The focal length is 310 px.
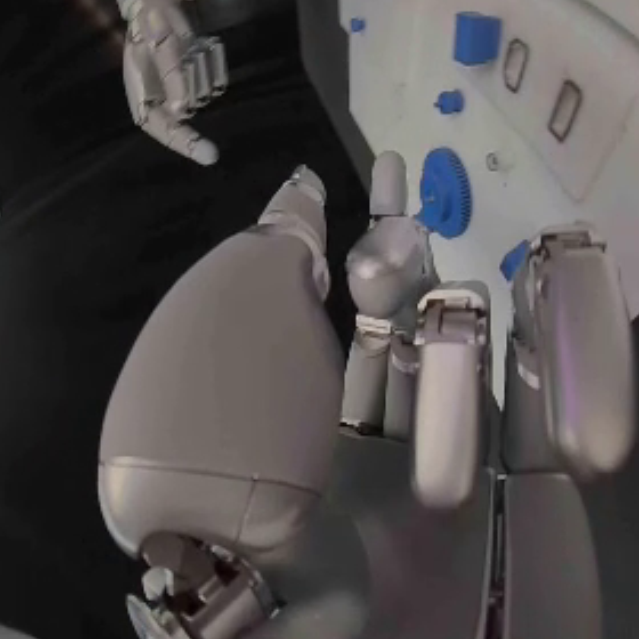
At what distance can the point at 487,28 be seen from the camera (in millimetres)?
114

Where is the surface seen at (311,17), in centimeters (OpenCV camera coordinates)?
(-1.7, -41.3, 42.3)

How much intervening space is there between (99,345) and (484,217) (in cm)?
83.3

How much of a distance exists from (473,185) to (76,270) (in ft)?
3.40

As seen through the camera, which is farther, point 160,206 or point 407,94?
point 160,206

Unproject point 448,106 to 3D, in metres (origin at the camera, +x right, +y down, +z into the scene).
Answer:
(0.089, -0.115, 0.179)

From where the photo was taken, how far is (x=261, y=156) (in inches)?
32.88

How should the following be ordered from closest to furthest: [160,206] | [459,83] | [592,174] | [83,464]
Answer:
[592,174] → [459,83] → [83,464] → [160,206]

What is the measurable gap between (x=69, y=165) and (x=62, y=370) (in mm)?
667

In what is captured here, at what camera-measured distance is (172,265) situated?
735 millimetres

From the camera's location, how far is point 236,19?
2.725 feet

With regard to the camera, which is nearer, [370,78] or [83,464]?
[370,78]

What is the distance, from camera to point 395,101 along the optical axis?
265 mm

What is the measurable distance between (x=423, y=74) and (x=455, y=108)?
53 mm

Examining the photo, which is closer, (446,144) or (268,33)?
(446,144)

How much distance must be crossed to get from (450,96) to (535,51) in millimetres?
79

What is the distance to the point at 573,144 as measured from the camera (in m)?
0.10

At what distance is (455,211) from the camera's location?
209 millimetres

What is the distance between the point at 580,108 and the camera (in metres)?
0.09

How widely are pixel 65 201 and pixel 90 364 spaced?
2.018 feet

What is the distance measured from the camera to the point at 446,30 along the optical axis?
16.3 cm

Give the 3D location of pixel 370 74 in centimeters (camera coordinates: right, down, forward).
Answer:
(5.7, -21.7, 29.4)

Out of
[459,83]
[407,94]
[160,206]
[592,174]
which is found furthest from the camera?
[160,206]
